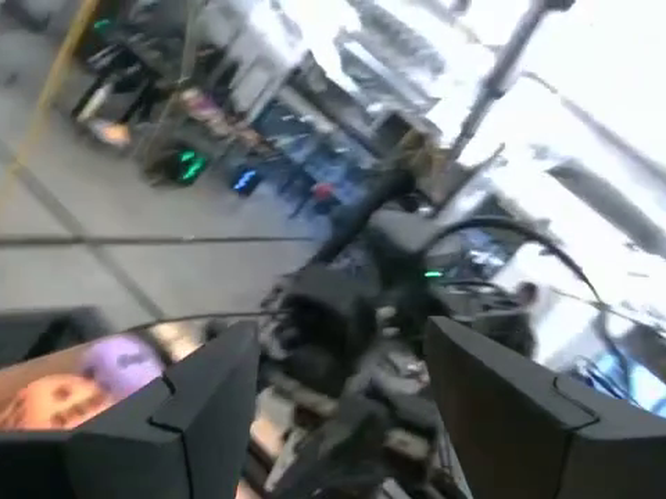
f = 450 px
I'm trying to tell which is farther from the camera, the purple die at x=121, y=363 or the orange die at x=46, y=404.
purple die
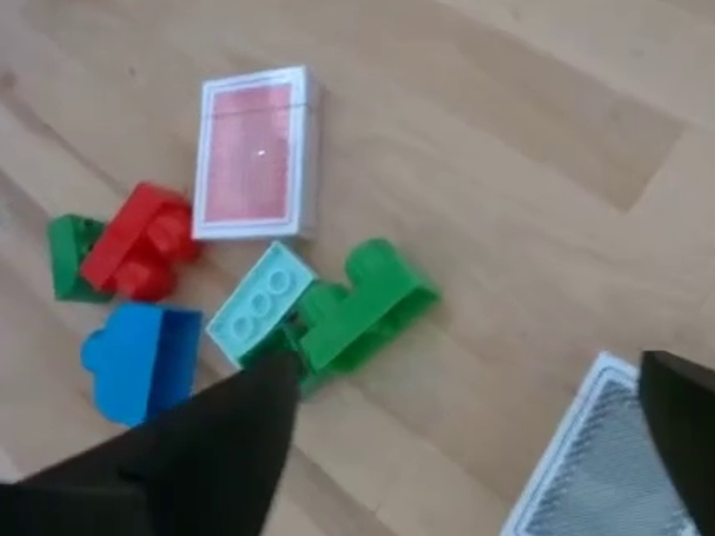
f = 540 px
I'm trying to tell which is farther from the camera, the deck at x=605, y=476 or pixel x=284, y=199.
pixel x=284, y=199
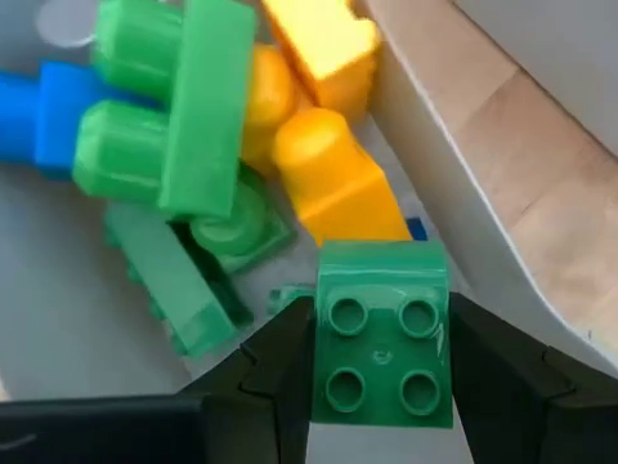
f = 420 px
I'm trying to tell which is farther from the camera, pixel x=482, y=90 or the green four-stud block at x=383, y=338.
pixel x=482, y=90
